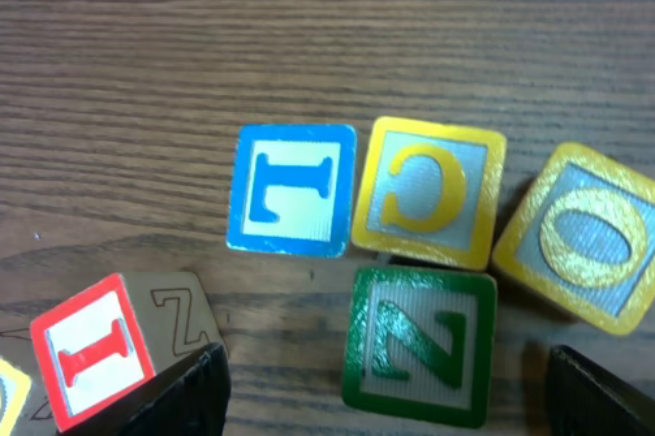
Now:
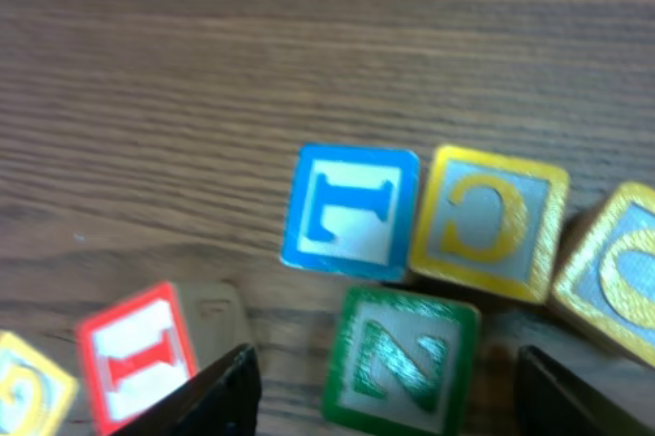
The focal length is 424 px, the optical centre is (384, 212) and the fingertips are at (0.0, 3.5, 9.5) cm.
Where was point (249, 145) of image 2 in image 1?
[200, 130]
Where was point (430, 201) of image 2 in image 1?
[370, 174]
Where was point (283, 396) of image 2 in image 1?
[249, 379]
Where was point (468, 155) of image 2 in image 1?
[404, 125]
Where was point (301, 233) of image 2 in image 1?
[244, 215]
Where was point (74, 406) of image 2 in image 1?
[31, 403]
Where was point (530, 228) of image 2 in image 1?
[470, 195]
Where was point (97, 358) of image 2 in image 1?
[50, 354]
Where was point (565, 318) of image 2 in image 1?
[508, 283]
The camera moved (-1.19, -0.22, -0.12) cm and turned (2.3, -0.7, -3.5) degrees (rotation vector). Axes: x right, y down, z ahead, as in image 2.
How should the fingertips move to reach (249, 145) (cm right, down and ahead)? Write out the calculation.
In image 1: (200, 130)
Lens distortion: small
Without the rotation = (200, 130) rotated by (-2.3, 0.7, 3.5) degrees = (212, 137)
Parallax in x = 212 - 249 = -37 px
Pixels from centre = 212 - 384 = -172 px
Depth = (focal length × move right - pixels from centre × move ahead) / parallax = (424 × (-1.19) - (-172) × (-0.12)) / (-37) = (-504.56 - 20.64) / (-37) = -525.2 / (-37) = 14.2 cm
Right of the camera = (x - centre x) × depth / focal length = (249 - 384) × 14.2 / 424 = -4.5 cm
Down from the camera = (y - centre y) × depth / focal length = (145 - 212) × 14.2 / 424 = -2.2 cm
Offset = (right, down, depth) - fingertips = (-4.5, -2.2, 14.2) - (0.0, 3.5, 9.5) = (-4.5, -5.7, 4.7) cm
Would the fingertips close on that exact spot? no
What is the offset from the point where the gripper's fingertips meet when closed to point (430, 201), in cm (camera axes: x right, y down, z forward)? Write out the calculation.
In image 1: (370, 174)
Lens distortion: small
Without the rotation = (370, 174) rotated by (-2.3, 0.7, 3.5) degrees = (377, 190)
Parallax in x = 377 - 430 = -53 px
Pixels from centre = 377 - 384 = -7 px
Depth = (focal length × move right - pixels from centre × move ahead) / parallax = (424 × (-1.19) - (-7) × (-0.12)) / (-53) = (-504.56 - 0.84) / (-53) = -505.4 / (-53) = 9.5 cm
Right of the camera = (x - centre x) × depth / focal length = (430 - 384) × 9.5 / 424 = 1.0 cm
Down from the camera = (y - centre y) × depth / focal length = (201 - 212) × 9.5 / 424 = -0.2 cm
Offset = (right, down, depth) - fingertips = (1.0, -0.2, 9.5) - (0.0, 3.5, 9.5) = (1.0, -3.7, 0.0) cm
Would the fingertips close on that exact spot? no
